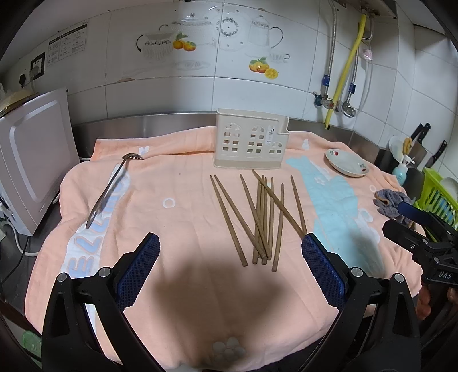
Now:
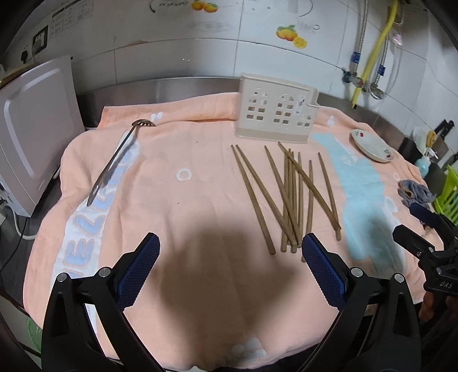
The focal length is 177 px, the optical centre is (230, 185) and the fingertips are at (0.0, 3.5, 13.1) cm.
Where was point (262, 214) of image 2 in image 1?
[236, 234]
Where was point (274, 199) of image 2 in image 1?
[246, 221]
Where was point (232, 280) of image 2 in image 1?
[212, 288]
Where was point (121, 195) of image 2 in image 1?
[115, 220]
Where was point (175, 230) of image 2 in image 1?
[163, 249]
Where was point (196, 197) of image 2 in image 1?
[180, 222]
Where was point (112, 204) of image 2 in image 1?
[108, 227]
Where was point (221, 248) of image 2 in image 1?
[202, 263]
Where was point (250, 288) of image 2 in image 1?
[228, 294]
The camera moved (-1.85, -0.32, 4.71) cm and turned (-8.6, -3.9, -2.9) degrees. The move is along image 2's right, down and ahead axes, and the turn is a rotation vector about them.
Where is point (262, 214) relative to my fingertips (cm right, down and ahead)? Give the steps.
In image 1: (236, 234)
Lens distortion: small
With the camera's turn undone = (236, 234) rotated by (8.6, 3.9, 2.9) degrees = (246, 207)
Disparity in x = 246 - 262 = -16 px
Pixels from centre = 246 - 230 = 16 px
Depth = (focal length · move right - pixels from centre · move ahead) / disparity = (177 · (-1.85) - 16 · 4.71) / (-16) = (-327.45 - 75.36) / (-16) = -402.81 / (-16) = 25.2 cm
Right of the camera ≈ 4.7 cm
Down from the camera ≈ 4.3 cm
Offset = (right, down, depth) - fingertips = (4.7, 4.3, 25.2) - (0.0, 3.5, 13.1) = (4.7, 0.8, 12.1) cm
If I closed now, would that point be between the fingertips? no
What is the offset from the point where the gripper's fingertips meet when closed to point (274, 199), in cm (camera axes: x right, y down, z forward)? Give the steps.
In image 1: (246, 221)
Lens distortion: small
With the camera's turn undone = (246, 221) rotated by (8.6, 3.9, 2.9) degrees = (257, 195)
Disparity in x = 257 - 274 = -17 px
Pixels from centre = 257 - 230 = 27 px
Depth = (focal length · move right - pixels from centre · move ahead) / disparity = (177 · (-1.85) - 27 · 4.71) / (-17) = (-327.45 - 127.17) / (-17) = -454.62 / (-17) = 26.7 cm
Right of the camera = (x - centre x) · depth / focal length = (274 - 230) · 26.7 / 177 = 6.6 cm
Down from the camera = (y - centre y) · depth / focal length = (199 - 185) · 26.7 / 177 = 2.1 cm
Offset = (right, down, depth) - fingertips = (6.6, 2.1, 26.7) - (0.0, 3.5, 13.1) = (6.6, -1.4, 13.6) cm
If I closed now, would that point be between the fingertips? no
